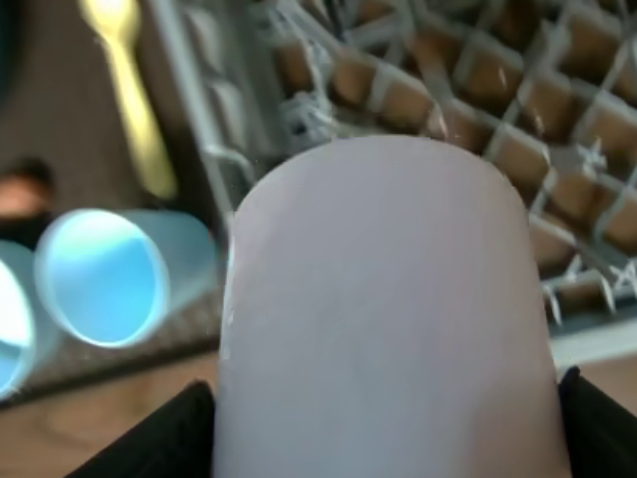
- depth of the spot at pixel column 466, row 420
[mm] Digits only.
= 71
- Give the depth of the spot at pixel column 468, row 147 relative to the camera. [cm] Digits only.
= 29.6
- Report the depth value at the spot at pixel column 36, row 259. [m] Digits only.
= 0.392
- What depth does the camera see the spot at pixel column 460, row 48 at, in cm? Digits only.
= 28.3
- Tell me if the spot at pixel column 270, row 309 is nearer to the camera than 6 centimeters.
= No
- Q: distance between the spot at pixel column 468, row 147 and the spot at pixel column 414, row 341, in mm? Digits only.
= 245
